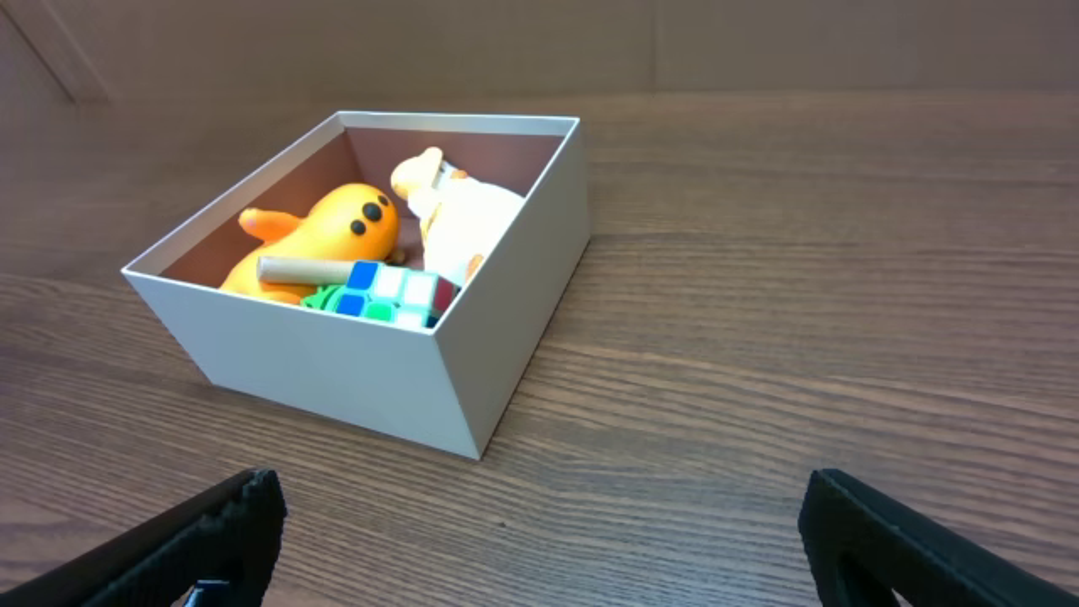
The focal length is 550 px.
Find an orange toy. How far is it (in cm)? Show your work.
Pixel: (346, 233)
Edge pixels: (235, 266), (398, 225)
Size in pixels = √((398 - 235)² + (266 - 225)²) = 168 px
True size ≈ 10.2 cm
Distance = focal length · true size / size in pixels = 550 · 10.2 / 168 = 33.4 cm
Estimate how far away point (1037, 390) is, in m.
0.259
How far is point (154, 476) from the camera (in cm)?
29.3
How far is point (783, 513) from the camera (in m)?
0.232
